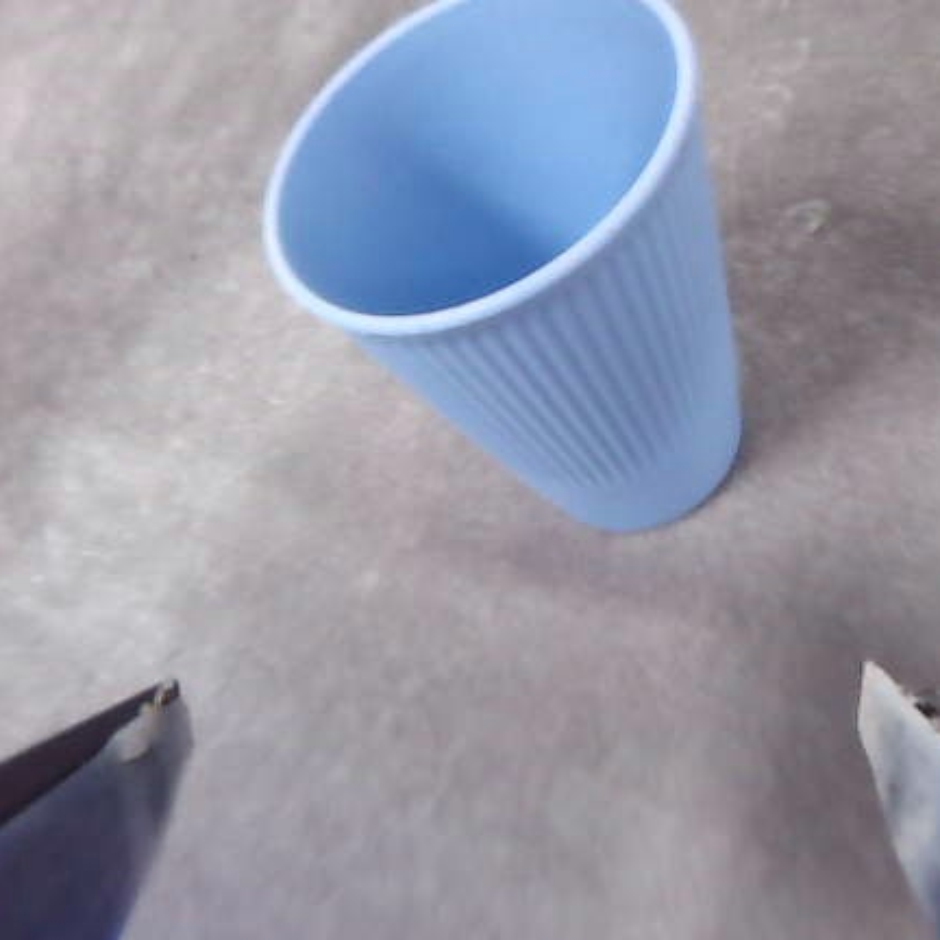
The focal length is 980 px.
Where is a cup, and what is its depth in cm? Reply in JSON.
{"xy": [490, 205], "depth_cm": 23.0}
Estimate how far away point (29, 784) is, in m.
0.09
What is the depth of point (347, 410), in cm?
30.5
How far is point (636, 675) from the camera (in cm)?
23.1
